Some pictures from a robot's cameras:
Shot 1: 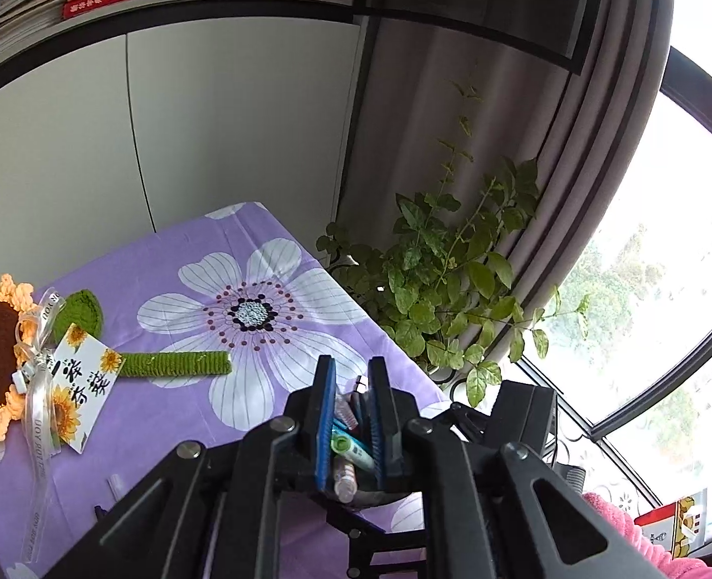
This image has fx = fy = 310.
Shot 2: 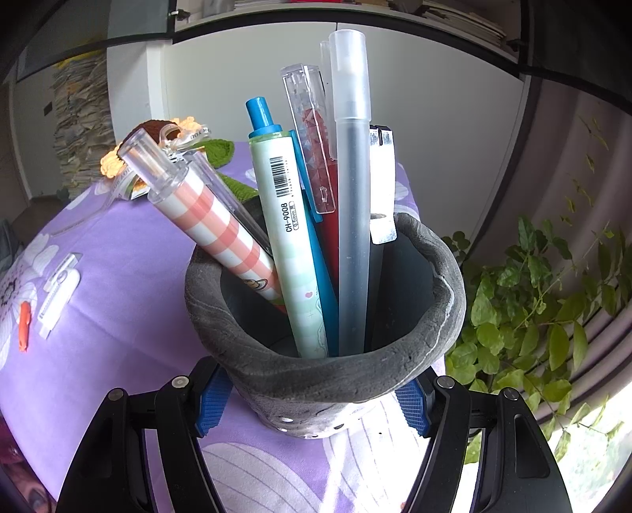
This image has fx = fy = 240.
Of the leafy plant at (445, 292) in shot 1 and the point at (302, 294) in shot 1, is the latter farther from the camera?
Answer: nope
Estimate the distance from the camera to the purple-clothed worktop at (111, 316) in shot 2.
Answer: 14.0 centimetres
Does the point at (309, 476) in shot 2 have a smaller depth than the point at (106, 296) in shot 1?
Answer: yep
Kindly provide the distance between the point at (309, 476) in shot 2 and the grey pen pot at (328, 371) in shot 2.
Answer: 9.2 centimetres
